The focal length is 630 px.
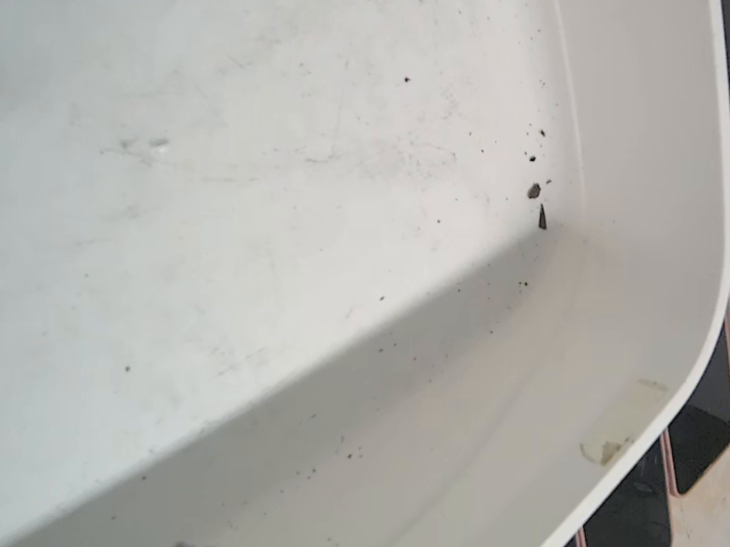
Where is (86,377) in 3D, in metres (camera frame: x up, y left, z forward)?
(-0.026, 0.074, 0.197)

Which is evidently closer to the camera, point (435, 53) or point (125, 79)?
point (125, 79)

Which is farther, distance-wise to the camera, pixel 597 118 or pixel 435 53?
pixel 597 118

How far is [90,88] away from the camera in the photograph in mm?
185

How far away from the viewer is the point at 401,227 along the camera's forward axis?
24.1 centimetres

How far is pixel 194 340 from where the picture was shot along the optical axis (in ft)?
0.688

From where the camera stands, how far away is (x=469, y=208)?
0.841 feet

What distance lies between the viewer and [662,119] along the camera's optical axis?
0.230m

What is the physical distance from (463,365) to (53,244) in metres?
0.149

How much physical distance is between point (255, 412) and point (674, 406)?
148mm

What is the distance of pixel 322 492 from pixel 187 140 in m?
0.119

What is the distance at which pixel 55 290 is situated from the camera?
7.46 inches

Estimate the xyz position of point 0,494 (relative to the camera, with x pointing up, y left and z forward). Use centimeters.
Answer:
(-5.2, 9.1, 19.1)

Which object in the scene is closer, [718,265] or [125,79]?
[125,79]

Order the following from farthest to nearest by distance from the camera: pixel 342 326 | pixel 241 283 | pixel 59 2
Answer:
pixel 342 326
pixel 241 283
pixel 59 2

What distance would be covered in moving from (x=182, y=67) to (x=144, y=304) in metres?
0.066

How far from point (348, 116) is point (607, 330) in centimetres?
13.4

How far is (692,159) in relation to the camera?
0.224 m

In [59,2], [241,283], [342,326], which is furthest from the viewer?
[342,326]

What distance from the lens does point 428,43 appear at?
0.767ft

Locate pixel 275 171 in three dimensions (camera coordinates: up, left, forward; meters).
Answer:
(0.032, 0.027, 0.213)

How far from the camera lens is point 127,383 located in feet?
0.664

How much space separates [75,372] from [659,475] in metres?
0.306
